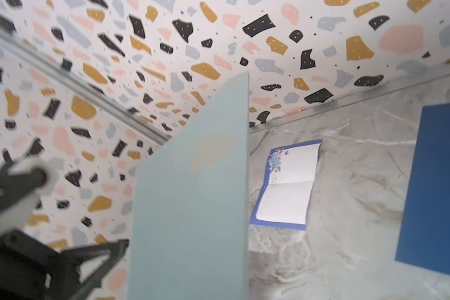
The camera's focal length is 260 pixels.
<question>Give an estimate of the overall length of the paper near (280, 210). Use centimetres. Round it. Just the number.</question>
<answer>16</answer>
